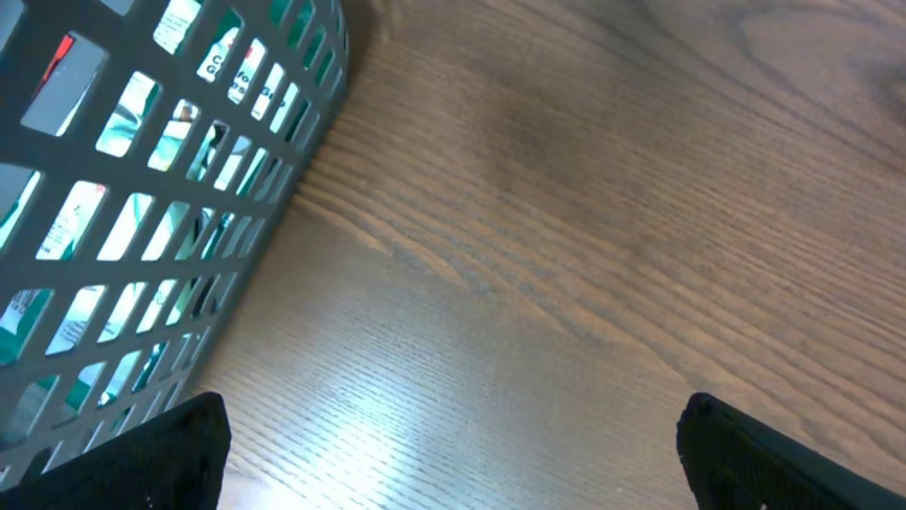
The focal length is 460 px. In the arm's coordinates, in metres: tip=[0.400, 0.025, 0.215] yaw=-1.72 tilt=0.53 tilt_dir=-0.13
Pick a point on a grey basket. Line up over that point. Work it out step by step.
Grey basket: pixel (215, 196)
Spot straight below the gripper: (459, 328)
Error right in the image ≈ -0.118 m
Error up in the image ≈ 0.070 m
Image right, in the arm's axes = (cos(yaw), sin(yaw)) = (cos(-1.72), sin(-1.72)) = (-0.149, -0.989)
Image up, in the arm's axes = (-sin(yaw), cos(yaw)) = (0.989, -0.149)
Move = error right × image right + error up × image up = -0.118 × (-0.149, -0.989) + 0.070 × (0.989, -0.149) = (0.087, 0.106) m
Goal = tip + move = (0.400, 0.025) + (0.087, 0.106) = (0.487, 0.131) m
Distance to move = √(0.087² + 0.106²) = 0.137 m
Lined up before the move (within 0.02 m)? 0.137 ≥ 0.02, so no
